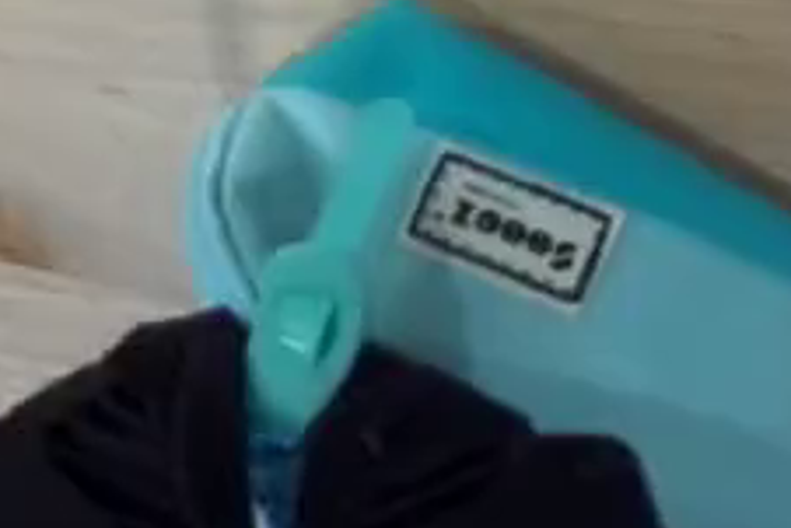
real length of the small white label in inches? 1.2
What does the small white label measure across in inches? 0.7
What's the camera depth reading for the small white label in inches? 8.3
